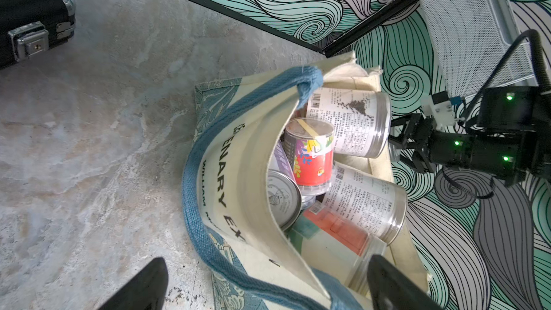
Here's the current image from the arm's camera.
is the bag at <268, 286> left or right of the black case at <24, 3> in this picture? right
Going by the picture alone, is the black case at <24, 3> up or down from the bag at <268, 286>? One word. up
